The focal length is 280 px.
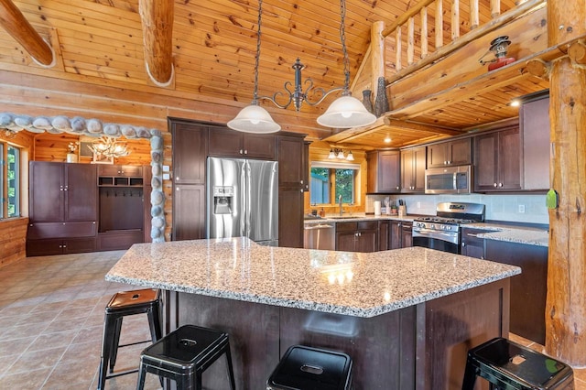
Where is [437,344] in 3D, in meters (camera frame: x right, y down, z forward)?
(0.66, 0.68, 1.29)

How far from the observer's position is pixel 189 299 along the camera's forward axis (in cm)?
157

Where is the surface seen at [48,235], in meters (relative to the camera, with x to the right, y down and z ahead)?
(-5.17, 0.86, 5.97)

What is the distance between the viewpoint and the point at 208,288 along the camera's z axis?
126 centimetres

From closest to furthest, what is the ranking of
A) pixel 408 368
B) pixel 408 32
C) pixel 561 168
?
pixel 408 368
pixel 561 168
pixel 408 32

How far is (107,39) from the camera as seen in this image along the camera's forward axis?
3.60m

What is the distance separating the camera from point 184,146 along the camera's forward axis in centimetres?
368

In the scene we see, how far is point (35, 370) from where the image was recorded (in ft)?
6.92

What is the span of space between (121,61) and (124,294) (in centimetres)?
330

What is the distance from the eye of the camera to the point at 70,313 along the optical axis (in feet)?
10.2

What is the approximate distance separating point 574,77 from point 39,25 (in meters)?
5.38

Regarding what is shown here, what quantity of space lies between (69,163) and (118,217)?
1603mm

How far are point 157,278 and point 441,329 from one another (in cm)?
137

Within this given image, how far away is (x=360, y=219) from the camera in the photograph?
489 cm

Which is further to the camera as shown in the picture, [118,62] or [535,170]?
[118,62]

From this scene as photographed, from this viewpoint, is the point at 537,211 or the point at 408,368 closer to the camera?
the point at 408,368

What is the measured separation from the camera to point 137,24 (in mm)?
3545

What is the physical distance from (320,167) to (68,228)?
5.63 m

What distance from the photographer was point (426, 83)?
319 cm

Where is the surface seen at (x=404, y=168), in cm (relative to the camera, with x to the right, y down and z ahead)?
(205, -48, 520)

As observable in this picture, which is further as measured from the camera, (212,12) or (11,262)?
(11,262)

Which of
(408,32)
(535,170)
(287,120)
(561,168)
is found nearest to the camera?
(561,168)

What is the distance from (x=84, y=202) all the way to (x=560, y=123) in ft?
26.0
